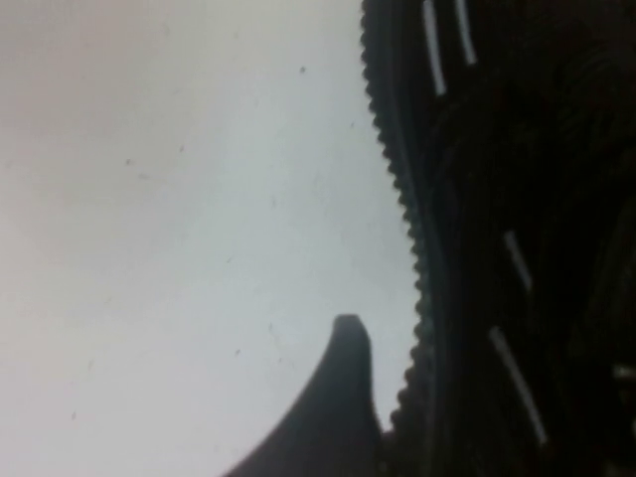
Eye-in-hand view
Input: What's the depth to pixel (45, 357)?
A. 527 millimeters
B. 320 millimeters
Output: B
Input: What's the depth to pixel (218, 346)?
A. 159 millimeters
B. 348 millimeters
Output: B
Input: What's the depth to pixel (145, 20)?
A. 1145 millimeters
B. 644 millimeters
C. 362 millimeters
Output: C
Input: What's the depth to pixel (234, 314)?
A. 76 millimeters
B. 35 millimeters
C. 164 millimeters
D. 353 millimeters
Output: D
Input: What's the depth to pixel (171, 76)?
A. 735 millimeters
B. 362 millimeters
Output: B
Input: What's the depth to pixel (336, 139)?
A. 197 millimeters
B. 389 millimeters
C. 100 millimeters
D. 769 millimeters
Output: B
